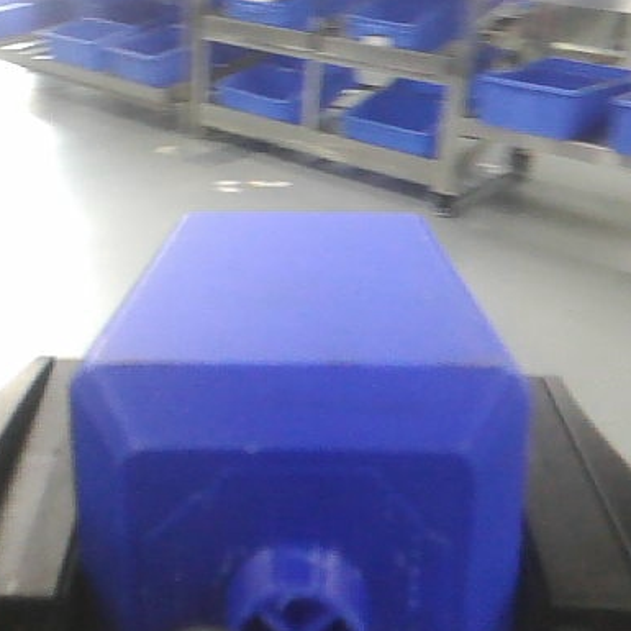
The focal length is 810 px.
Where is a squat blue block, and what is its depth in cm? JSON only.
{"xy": [302, 285], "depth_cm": 10.2}
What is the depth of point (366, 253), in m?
0.11
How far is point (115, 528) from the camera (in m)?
0.08
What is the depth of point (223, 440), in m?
0.07
